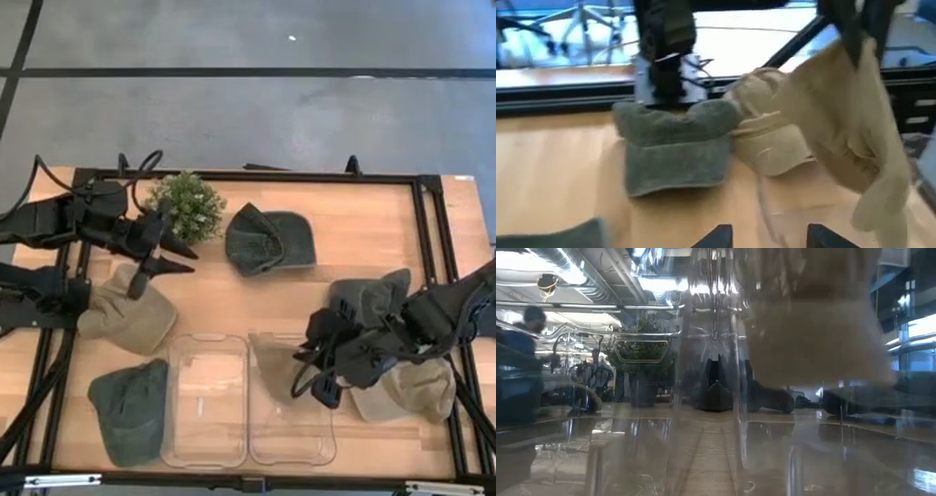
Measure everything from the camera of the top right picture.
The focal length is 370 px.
how far till the fingertips are even with the beige hat at (848,115)
Report lengths in millimetres. Answer: Still 230 mm.
What direction, left or right, puts the gripper in line with the beige hat at (848,115)? Answer: For the beige hat at (848,115), it's right.
